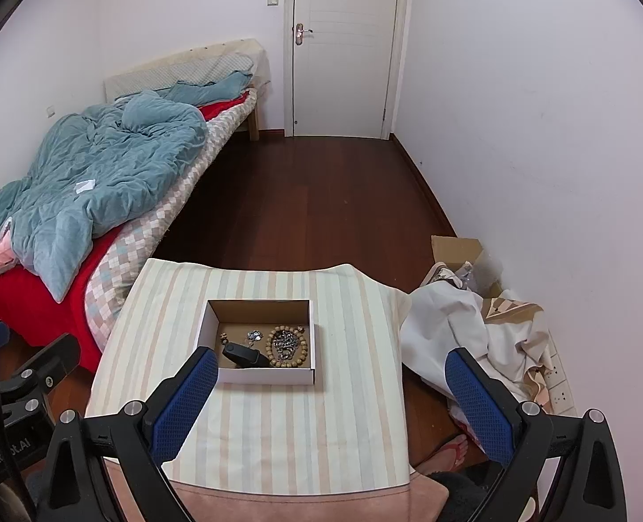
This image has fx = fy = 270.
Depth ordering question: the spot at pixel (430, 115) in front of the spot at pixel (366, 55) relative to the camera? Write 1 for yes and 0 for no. 1
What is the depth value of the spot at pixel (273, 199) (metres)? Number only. 1.54
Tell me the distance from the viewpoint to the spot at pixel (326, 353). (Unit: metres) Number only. 0.44
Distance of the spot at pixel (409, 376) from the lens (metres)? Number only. 0.83
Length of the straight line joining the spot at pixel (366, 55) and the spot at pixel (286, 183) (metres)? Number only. 1.31
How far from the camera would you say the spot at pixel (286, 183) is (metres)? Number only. 1.67
